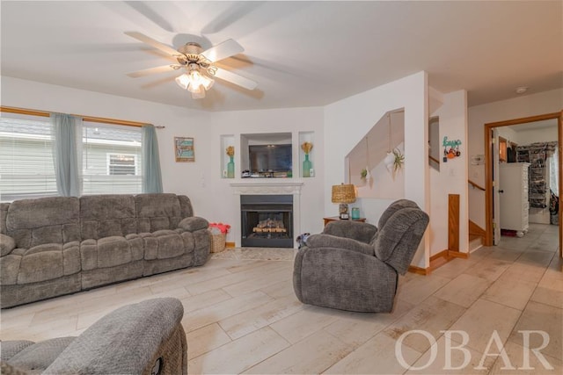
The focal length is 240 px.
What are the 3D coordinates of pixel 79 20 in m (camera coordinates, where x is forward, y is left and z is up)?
(1.82, 1.54, 1.28)

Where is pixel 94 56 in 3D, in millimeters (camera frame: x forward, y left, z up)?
(2332, 1834, 1286)

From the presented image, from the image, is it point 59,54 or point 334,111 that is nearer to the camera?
point 59,54

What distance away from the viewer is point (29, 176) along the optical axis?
2883 mm

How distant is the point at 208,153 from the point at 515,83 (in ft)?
14.9

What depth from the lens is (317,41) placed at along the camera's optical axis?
212 cm

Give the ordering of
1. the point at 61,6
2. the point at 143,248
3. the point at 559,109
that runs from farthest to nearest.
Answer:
the point at 559,109
the point at 143,248
the point at 61,6

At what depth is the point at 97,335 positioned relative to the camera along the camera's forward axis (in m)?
0.71

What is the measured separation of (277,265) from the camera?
127 inches

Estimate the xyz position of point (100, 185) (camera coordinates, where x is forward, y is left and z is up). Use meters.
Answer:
(3.34, 2.54, 0.02)

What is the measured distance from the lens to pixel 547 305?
2086mm

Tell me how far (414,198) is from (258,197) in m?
2.37

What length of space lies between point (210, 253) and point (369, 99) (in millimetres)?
3324

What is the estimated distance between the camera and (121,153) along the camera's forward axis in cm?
351

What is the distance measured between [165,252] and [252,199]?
5.47 feet

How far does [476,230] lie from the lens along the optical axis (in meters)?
4.09

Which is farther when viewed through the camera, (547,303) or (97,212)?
(97,212)

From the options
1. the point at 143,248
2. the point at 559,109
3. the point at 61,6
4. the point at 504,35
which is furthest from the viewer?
the point at 559,109

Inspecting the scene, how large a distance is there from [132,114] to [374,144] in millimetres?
3789

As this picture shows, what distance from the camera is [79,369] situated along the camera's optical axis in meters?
0.58

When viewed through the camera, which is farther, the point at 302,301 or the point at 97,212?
the point at 97,212

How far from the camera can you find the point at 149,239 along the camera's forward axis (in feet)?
9.25

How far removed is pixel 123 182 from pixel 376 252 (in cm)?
353
